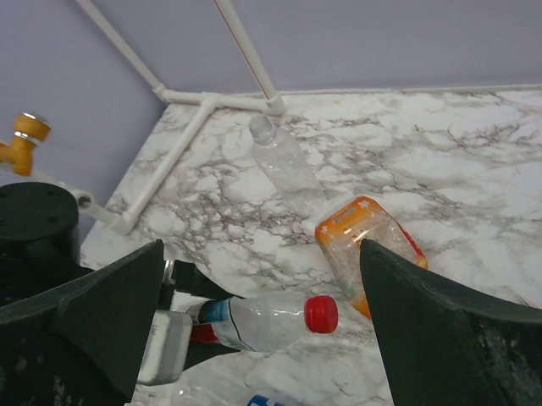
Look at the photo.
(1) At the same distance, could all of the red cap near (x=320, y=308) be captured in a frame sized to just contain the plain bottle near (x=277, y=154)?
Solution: yes
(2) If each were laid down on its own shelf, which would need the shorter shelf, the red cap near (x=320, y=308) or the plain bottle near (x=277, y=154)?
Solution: the red cap
